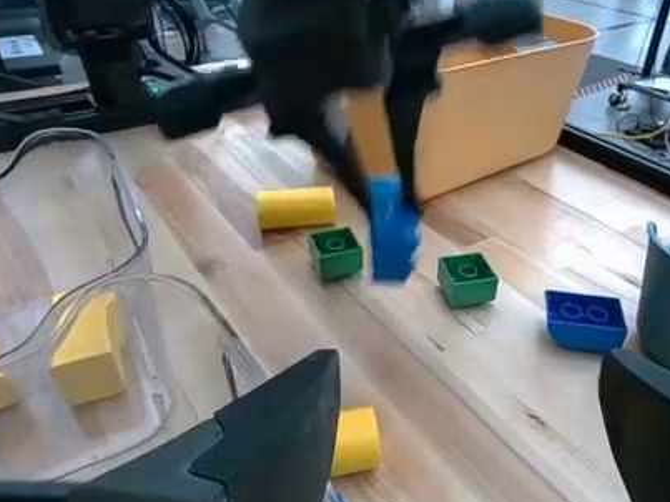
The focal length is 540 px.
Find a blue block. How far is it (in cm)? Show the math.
Position in the image: (586, 318)
Opposite edges: (546, 318), (625, 327)
Span in pixels = sqrt((625 - 546)**2 + (327 - 318)**2) = 80 px
Physical span ~ 4.7 cm
Distance from the camera = focal length * physical span / span in pixels = 540 * 4.7 / 80 = 31.7 cm
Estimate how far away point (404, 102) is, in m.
0.257
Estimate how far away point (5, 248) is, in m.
0.392
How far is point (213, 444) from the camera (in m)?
0.067
